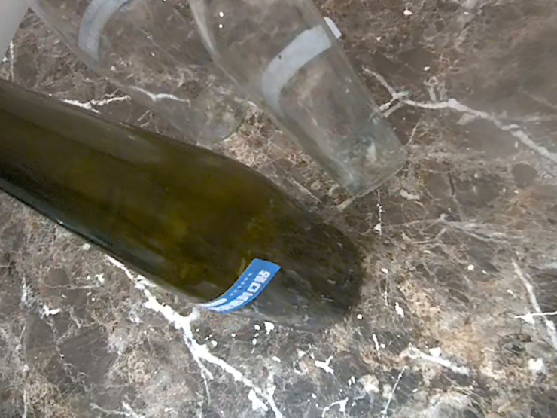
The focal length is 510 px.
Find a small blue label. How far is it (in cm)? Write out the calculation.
Location: (243, 285)
Edge pixels: (216, 312), (274, 263)
Size in the image = sqrt((274 - 216)**2 + (312 - 263)**2) = 76 px
True size ~ 3.8 cm
Depth = focal length * true size / size in the image = 510 * 3.8 / 76 = 25.5 cm
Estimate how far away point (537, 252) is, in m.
0.330
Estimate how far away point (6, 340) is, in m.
0.528
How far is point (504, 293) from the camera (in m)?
0.331
